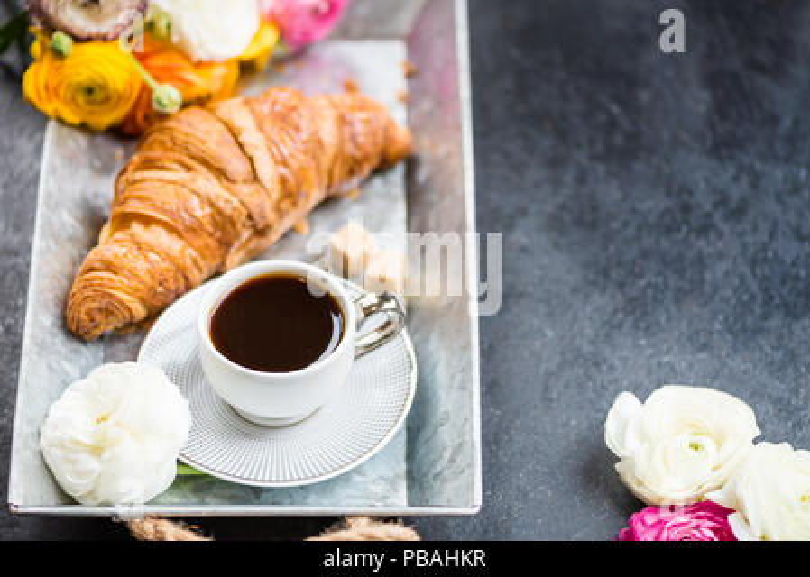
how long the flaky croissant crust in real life 0.166 meters
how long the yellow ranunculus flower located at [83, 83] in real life 0.054 meters
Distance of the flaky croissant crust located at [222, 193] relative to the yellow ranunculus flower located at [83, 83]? 0.085 meters
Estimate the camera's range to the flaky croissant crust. 0.653 meters
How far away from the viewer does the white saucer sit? 0.606 meters
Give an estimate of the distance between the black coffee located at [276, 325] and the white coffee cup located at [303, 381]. 0.030 meters
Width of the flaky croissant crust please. 0.072 meters
